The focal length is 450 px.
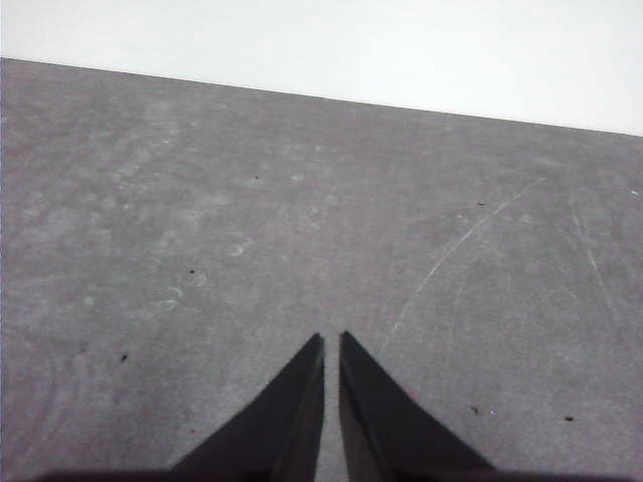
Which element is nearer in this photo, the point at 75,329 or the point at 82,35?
the point at 75,329

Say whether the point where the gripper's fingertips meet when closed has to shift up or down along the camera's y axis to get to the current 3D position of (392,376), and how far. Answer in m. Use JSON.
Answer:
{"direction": "down", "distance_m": 0.050}

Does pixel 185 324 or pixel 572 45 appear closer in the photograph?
pixel 185 324

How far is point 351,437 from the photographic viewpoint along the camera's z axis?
3.92 inches

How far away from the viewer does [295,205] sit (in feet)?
1.375

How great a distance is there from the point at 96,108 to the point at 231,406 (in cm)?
47.1

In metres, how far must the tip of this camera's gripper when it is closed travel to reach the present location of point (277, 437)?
0.050

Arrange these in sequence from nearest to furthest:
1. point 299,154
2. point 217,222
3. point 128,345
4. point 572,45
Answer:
point 128,345 < point 217,222 < point 299,154 < point 572,45

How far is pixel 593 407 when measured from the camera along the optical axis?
263 mm

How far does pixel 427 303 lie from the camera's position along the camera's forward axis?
0.323 m

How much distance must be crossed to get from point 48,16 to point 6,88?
0.147m

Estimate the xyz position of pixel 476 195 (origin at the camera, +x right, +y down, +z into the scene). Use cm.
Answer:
(15.4, -4.7, 47.6)

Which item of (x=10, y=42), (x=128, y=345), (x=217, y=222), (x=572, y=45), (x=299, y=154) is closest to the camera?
(x=128, y=345)

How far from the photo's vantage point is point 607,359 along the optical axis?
0.972ft

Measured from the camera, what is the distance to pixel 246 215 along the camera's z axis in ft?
1.294

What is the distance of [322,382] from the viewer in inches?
4.16

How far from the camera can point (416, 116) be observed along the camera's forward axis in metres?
0.672

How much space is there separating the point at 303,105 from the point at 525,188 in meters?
0.329

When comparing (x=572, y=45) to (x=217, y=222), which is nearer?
(x=217, y=222)

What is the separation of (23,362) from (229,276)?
0.422 ft

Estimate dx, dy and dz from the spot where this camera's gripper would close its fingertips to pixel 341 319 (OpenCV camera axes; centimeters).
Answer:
(0.7, 2.4, 17.7)

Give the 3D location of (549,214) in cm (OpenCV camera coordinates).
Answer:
(22.1, -2.5, 45.9)

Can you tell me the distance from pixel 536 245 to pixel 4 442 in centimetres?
39.7

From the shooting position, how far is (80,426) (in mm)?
218

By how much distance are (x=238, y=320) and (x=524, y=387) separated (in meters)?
0.178

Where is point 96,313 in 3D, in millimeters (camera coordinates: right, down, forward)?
(-143, 46, 279)

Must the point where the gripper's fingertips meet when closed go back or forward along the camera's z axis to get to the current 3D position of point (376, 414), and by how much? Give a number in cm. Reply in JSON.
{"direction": "back", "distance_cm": 4.2}
